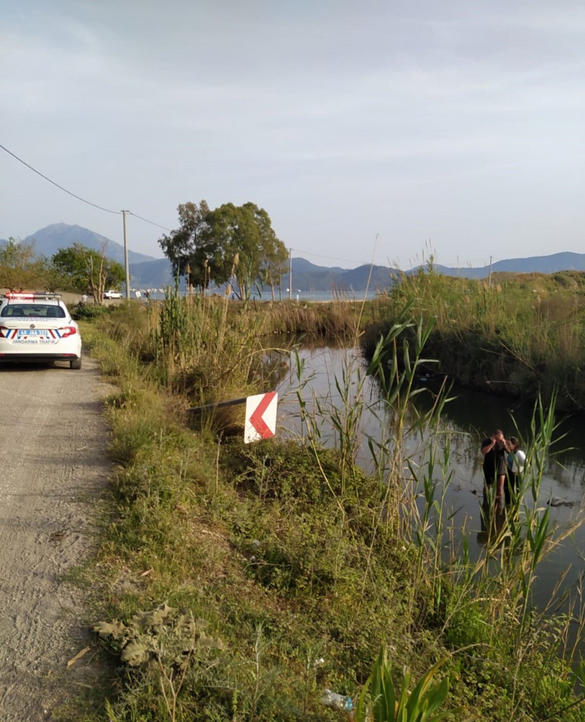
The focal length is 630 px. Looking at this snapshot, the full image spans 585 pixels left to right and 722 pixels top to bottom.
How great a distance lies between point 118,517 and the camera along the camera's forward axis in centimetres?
508

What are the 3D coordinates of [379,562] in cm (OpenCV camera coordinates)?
(73, 169, 528)

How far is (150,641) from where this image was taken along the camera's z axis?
319cm

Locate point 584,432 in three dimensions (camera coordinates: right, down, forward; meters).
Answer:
(5.69, 1.40, 12.31)

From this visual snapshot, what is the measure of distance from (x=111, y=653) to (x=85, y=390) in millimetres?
8072

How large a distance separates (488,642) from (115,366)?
9.68 meters

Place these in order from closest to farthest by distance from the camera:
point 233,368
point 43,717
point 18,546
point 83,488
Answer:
point 43,717 < point 18,546 < point 83,488 < point 233,368

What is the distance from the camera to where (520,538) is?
6.76 m

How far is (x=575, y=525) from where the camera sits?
508cm

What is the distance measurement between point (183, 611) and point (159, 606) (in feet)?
0.57

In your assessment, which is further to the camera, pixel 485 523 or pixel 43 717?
pixel 485 523

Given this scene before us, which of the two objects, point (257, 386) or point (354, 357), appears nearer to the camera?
point (354, 357)

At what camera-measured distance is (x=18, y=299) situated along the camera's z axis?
1348 cm

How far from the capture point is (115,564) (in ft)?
14.0

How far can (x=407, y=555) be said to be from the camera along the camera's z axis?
5340mm

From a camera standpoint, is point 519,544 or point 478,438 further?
point 478,438

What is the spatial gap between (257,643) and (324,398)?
12.7ft

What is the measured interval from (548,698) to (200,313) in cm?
842

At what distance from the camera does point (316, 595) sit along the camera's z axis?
4.52m

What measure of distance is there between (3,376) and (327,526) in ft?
29.3

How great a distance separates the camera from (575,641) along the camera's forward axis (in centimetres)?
490

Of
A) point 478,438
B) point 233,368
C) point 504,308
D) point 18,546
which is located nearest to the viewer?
point 18,546

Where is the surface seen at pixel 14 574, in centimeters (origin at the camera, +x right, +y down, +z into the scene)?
(-182, 140, 413)
